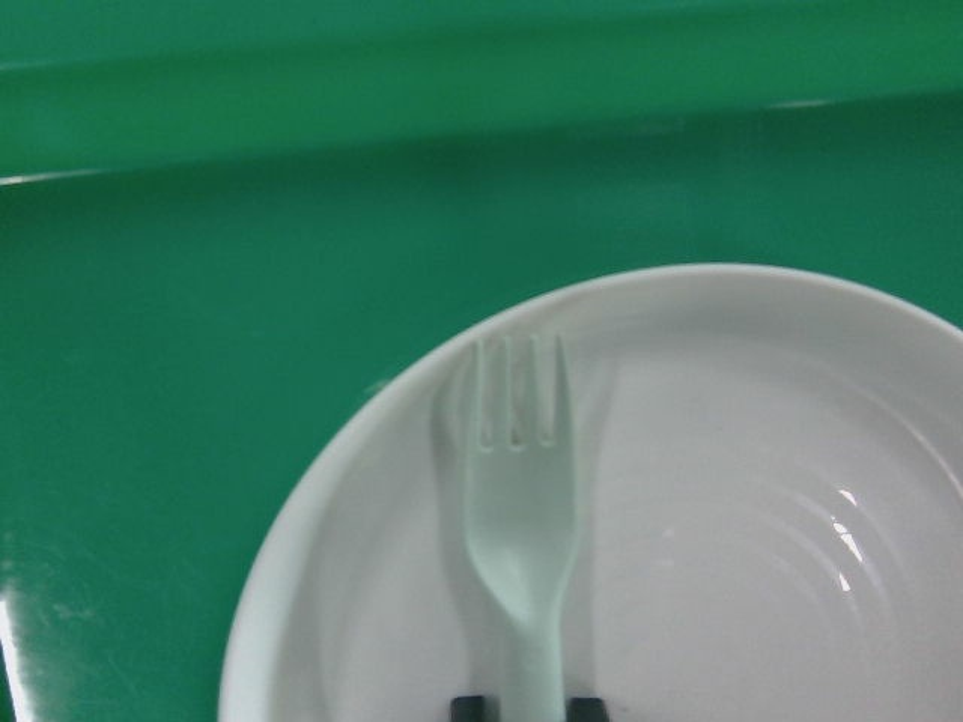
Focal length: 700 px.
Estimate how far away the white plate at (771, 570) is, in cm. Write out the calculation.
True span ≈ 8.4 cm
Edges: (591, 283), (591, 692)
Apparent span = 692 - 283 = 409 px
Distance = focal length * true span / apparent span = 700 * 8.4 / 409 = 14.4 cm
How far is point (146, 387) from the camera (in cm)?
14.4
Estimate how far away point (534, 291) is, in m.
0.145
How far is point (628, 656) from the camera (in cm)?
14.5
